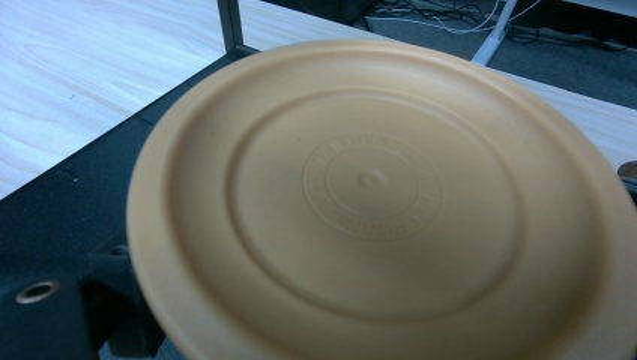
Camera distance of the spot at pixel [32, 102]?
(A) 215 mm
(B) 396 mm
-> A
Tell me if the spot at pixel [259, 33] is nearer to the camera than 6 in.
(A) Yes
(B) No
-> B
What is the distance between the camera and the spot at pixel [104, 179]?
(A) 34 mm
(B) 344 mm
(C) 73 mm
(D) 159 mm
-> D
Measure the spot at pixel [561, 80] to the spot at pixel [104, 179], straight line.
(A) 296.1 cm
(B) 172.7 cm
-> B
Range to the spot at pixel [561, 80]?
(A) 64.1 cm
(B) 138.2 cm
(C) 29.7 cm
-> B
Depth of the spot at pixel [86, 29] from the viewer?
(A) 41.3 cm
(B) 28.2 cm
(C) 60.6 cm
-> B
